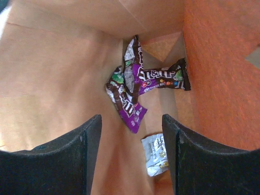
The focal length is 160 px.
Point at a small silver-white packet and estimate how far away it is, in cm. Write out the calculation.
Pixel: (156, 155)
Endpoints: (151, 135), (159, 174)
Size in the image = sqrt((159 - 151)^2 + (174 - 135)^2) = 40 px
Actual size ≈ 8.7 cm
Depth = focal length * actual size / size in the image = 160 * 8.7 / 40 = 34.8 cm
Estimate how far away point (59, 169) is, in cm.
6.3
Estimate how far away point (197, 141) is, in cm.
8.2
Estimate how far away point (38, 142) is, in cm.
15.9
